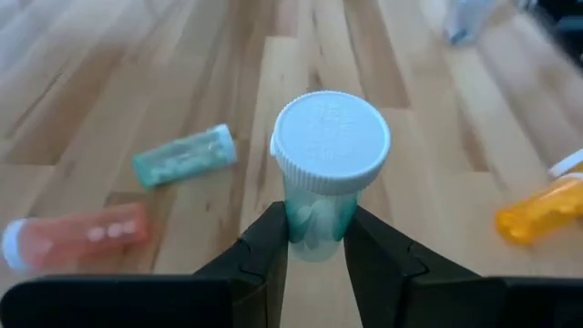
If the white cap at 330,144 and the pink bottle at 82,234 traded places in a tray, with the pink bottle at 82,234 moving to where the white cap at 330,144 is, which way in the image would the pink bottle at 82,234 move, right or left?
Right.

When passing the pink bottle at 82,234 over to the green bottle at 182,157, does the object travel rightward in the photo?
Yes.

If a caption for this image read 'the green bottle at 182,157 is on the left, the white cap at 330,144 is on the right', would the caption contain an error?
No.

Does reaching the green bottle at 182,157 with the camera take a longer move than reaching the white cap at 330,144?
Yes.

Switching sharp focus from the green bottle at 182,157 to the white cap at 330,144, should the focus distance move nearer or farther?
Nearer.

